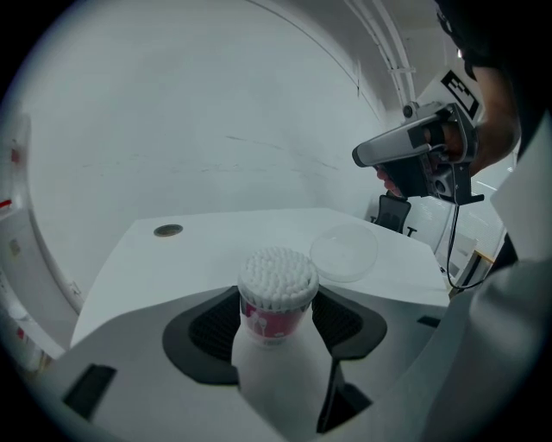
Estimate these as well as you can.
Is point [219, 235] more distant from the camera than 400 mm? no
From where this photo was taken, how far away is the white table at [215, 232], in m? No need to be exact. 0.28 m
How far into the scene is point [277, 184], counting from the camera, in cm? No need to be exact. 76 cm
